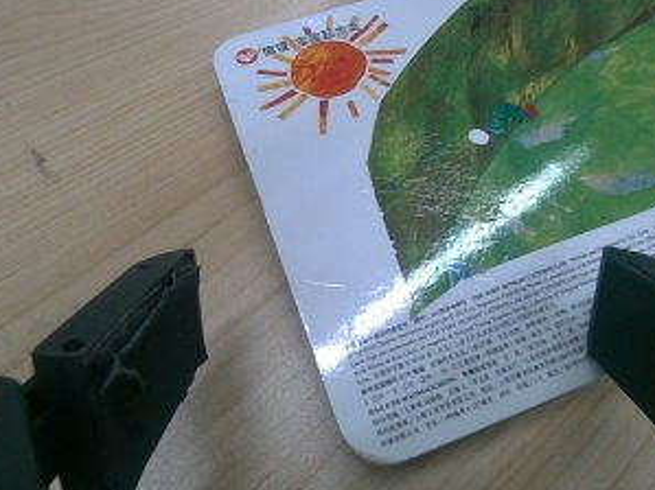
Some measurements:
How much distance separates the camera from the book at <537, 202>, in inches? 4.5 in
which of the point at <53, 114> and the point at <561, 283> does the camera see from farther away the point at <53, 114>
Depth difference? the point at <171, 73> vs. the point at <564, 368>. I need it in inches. 2.3 in
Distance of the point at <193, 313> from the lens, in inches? 3.5 in
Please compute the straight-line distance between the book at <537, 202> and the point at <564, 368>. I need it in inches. 1.6 in
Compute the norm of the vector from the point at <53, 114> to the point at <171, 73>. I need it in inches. 1.5 in
